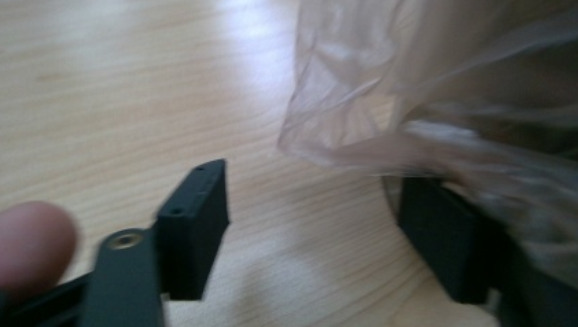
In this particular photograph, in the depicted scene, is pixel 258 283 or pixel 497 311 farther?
pixel 258 283

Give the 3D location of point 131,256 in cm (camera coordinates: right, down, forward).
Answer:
(-3.4, 2.0, 6.3)

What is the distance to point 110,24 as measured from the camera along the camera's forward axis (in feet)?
0.851

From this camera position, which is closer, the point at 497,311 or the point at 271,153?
the point at 497,311

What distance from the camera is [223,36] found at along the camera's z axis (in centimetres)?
23.9

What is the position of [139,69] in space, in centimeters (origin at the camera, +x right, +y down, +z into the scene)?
(-11.0, -6.9, 21.7)

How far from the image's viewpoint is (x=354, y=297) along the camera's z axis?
0.402 feet

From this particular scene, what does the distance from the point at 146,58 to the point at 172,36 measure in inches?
1.28

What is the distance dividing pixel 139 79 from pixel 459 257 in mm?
220

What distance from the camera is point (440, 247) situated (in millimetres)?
80

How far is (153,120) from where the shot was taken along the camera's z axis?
186 mm

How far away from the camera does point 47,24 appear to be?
26.3 centimetres

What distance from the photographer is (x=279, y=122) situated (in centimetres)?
18.1

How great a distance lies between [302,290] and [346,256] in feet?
0.081

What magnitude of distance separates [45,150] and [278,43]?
0.171 m

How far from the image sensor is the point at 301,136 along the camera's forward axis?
16.9 cm
